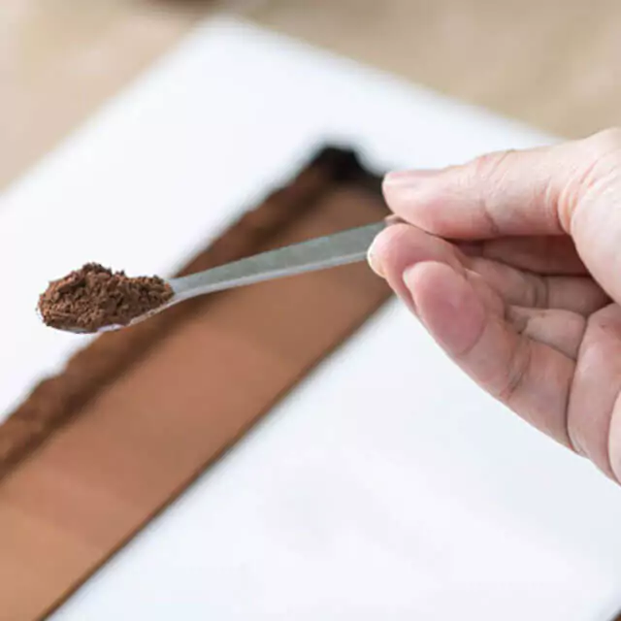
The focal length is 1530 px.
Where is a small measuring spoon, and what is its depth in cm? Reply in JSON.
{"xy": [268, 266], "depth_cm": 37.5}
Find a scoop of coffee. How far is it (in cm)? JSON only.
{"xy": [100, 299], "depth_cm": 35.5}
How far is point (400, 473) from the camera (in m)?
0.402
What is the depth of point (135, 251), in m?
0.458
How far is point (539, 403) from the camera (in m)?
0.382
